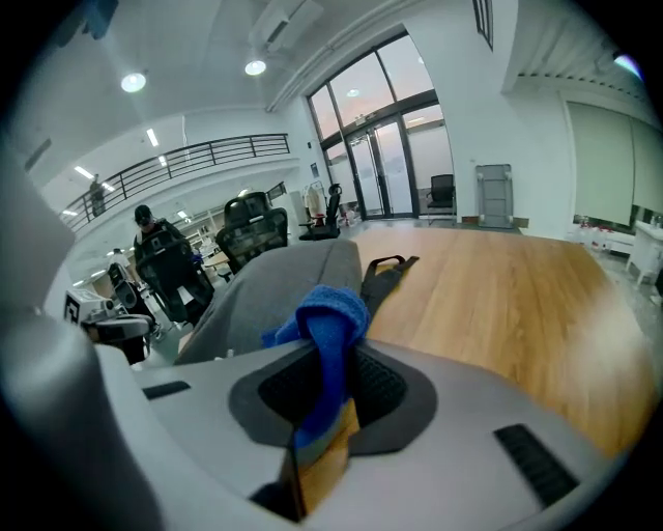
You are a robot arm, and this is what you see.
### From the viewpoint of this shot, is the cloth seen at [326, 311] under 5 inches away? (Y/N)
Y

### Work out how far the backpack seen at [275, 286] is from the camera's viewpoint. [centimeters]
22.7

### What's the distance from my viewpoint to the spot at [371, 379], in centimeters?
7.6

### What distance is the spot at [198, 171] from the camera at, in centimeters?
306.4

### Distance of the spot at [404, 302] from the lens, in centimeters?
30.8

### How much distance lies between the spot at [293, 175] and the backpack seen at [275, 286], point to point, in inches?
235.9

